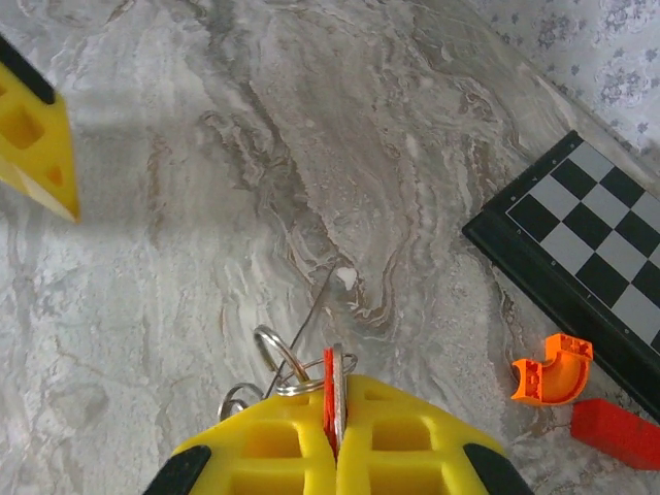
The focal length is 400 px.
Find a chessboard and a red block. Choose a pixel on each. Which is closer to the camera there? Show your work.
Chessboard: pixel (571, 229), depth ~ 37.5 cm
Red block: pixel (605, 427), depth ~ 30.6 cm
Compare the depths: 30.6 < 37.5
Closer to the camera: red block
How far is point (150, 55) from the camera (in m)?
0.435
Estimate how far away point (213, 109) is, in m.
0.416
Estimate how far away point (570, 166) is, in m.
0.414
